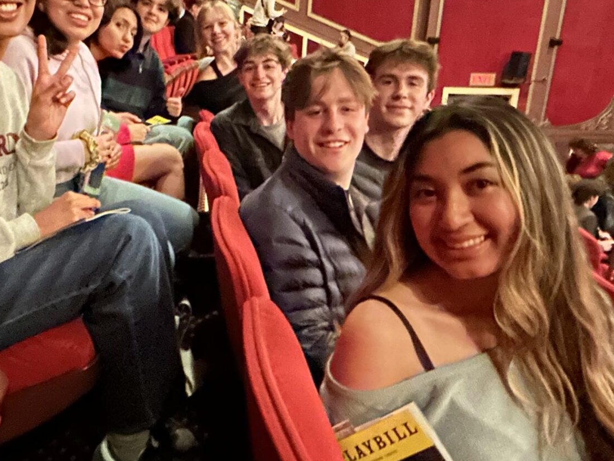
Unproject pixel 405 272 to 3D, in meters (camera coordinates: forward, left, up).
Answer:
(0.87, -0.13, -0.06)

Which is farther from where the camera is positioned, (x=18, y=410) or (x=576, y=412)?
(x=18, y=410)

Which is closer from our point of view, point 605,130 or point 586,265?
point 586,265

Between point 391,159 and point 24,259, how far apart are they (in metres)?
1.24

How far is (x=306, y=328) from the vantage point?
1.22m

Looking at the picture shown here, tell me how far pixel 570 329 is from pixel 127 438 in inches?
32.0

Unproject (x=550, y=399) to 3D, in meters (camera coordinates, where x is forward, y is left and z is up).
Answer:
(0.77, -0.29, -0.20)

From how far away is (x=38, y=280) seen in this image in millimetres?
1005

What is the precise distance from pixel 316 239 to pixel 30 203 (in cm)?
64

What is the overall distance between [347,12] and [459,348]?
7104 mm

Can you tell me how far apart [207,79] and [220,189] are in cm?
181

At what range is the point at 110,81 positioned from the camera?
246 cm

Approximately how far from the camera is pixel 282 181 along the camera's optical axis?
4.25 ft

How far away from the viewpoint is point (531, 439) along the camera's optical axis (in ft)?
2.47

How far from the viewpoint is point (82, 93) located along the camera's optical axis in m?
1.69

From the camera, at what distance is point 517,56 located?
25.4ft

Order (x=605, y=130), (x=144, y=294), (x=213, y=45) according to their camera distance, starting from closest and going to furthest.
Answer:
(x=144, y=294), (x=213, y=45), (x=605, y=130)

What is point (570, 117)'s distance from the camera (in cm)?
833

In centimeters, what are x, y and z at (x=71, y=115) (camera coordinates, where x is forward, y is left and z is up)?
(163, 73, 35)

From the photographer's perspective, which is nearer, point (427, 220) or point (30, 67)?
point (427, 220)

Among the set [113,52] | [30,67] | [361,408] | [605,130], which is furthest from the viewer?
[605,130]

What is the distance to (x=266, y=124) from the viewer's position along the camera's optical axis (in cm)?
208

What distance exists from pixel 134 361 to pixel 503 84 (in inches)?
306
